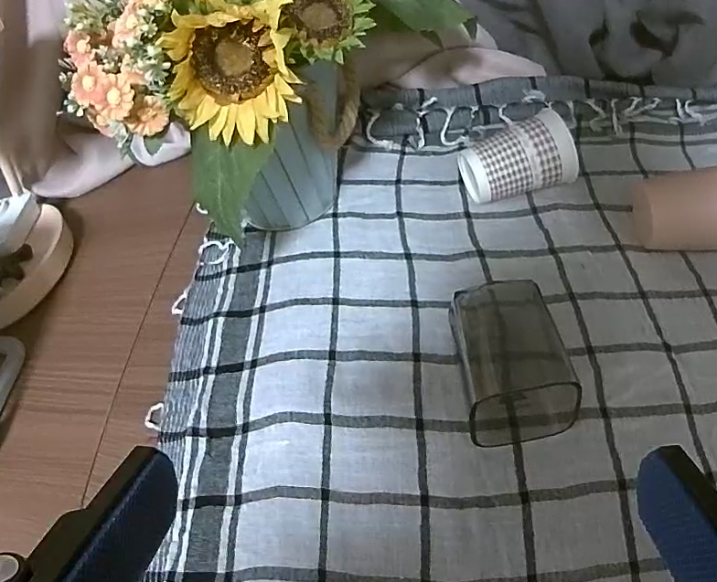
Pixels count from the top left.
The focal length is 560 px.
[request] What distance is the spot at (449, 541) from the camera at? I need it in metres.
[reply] ~0.296 metres
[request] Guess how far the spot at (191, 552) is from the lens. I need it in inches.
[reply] ~12.3 inches
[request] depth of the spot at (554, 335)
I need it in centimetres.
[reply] ~32.4 centimetres
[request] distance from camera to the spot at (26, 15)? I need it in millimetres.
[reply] ~540 millimetres
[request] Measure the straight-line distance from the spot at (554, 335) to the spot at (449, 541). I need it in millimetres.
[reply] ~138 millimetres
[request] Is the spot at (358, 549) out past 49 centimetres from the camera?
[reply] no
